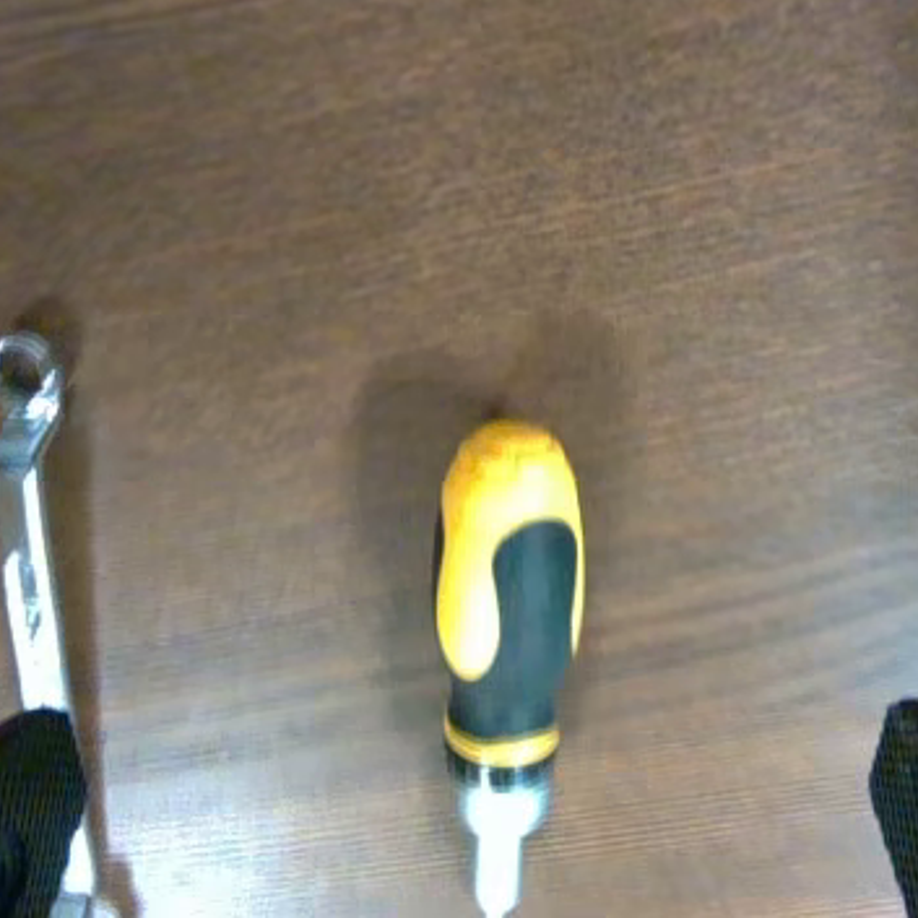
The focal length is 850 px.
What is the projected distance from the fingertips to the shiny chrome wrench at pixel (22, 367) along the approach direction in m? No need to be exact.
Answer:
~0.10 meters
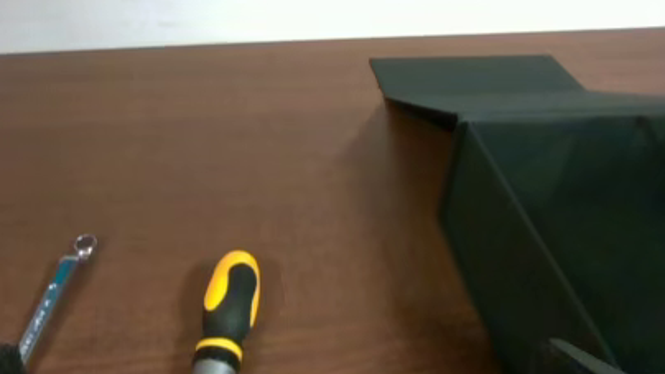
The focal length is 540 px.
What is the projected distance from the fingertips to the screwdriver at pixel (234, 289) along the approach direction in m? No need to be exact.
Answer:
~0.17 meters
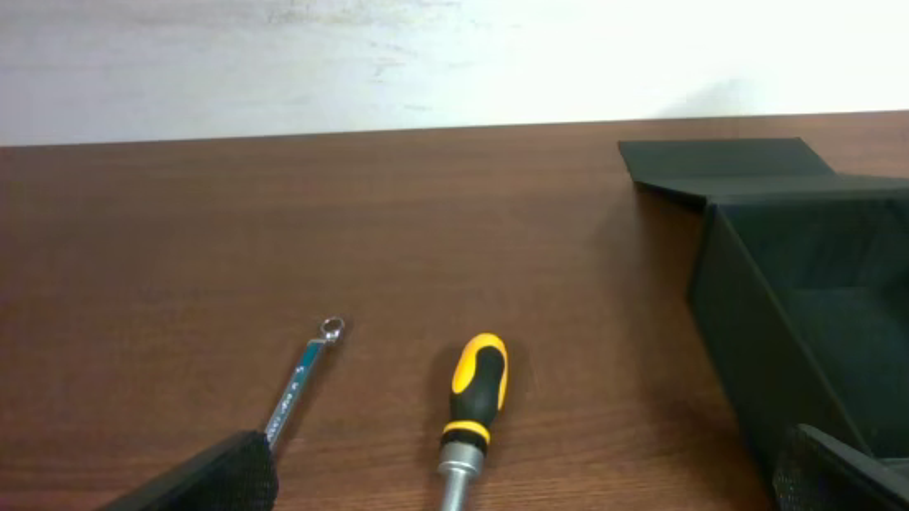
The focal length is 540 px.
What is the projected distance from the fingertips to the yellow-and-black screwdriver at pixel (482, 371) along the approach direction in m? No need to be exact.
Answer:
~0.17 meters
